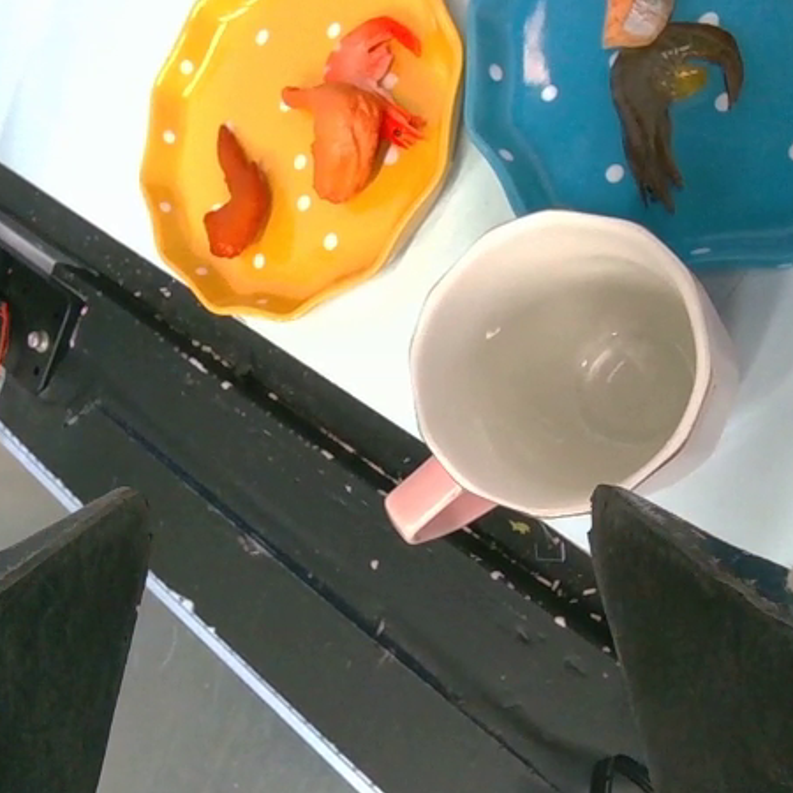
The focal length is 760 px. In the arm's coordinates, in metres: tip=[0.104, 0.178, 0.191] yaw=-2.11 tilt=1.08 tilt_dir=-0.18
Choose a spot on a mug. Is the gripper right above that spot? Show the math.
Mug: pixel (575, 370)
Spot straight below the gripper: (510, 498)
Offset right in the picture ~ -0.011 m (measured in the arm's xy plane; from this camera angle, the point appears right of the landing spot)
Offset up in the picture ~ 0.047 m
Picture right, in the arm's axes = (cos(yaw), sin(yaw)) = (cos(-2.11), sin(-2.11)) = (-0.513, -0.858)
Picture up, in the arm's axes = (-sin(yaw), cos(yaw)) = (0.858, -0.513)
Move = offset right * picture right + offset up * picture up = -0.011 * (-0.513, -0.858) + 0.047 * (0.858, -0.513) = (0.046, -0.015) m
Target = tip + move = (0.104, 0.178) + (0.046, -0.015) = (0.150, 0.163) m
Distance to move = sqrt(0.046**2 + (-0.015)**2) = 0.048 m
Lined up (within 0.02 m)? 0.048 >= 0.02, so no
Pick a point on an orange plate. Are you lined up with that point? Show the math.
Orange plate: pixel (258, 37)
Spot straight below the gripper: (510, 498)
Offset right in the picture ~ -0.180 m
Offset up in the picture ~ 0.240 m
Picture right, in the arm's axes = (cos(yaw), sin(yaw)) = (cos(-2.11), sin(-2.11)) = (-0.513, -0.858)
Picture up, in the arm's axes = (-sin(yaw), cos(yaw)) = (0.858, -0.513)
Move = offset right * picture right + offset up * picture up = -0.180 * (-0.513, -0.858) + 0.240 * (0.858, -0.513) = (0.298, 0.031) m
Target = tip + move = (0.104, 0.178) + (0.298, 0.031) = (0.402, 0.209) m
Distance to move = sqrt(0.298**2 + 0.031**2) = 0.300 m
Lined up (within 0.02 m)? 0.300 >= 0.02, so no
